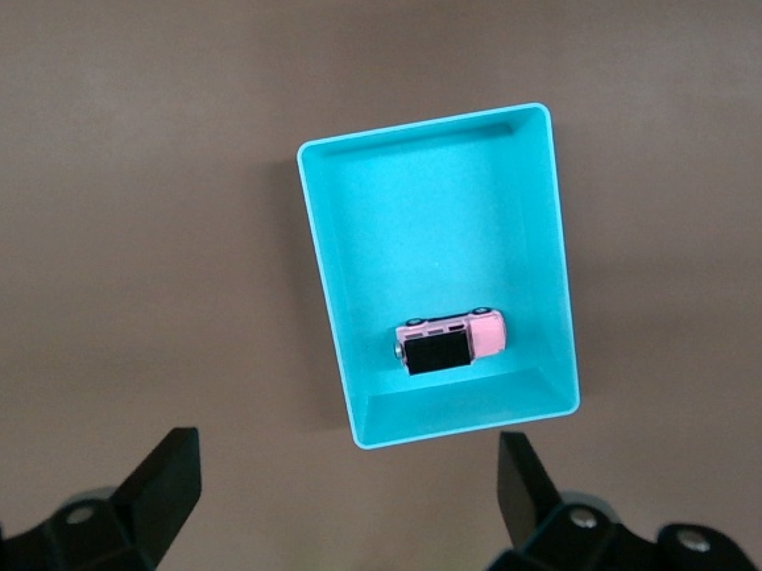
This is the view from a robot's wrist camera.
Operator: The bin located at column 324, row 255 - up or down from the gripper's centerline in the wrist image?
Robot: Up.
Operator: Along the gripper's pointing direction, would the bin located at column 324, row 255 lie beyond a 170 millimetres advance?
Robot: Yes.
Operator: Is the bin located at column 324, row 255 located at the right of the gripper, in this picture?
Robot: No.
